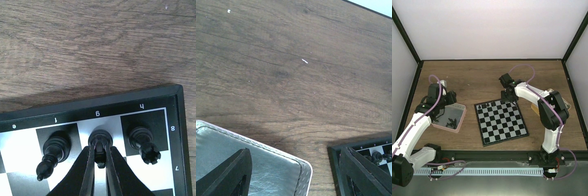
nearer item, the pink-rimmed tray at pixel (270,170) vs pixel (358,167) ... pixel (358,167)
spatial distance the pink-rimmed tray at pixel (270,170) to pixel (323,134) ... 11.3cm
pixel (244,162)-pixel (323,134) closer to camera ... pixel (244,162)
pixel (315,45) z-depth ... 36.1cm
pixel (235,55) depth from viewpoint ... 29.3cm
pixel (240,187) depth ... 8.0cm
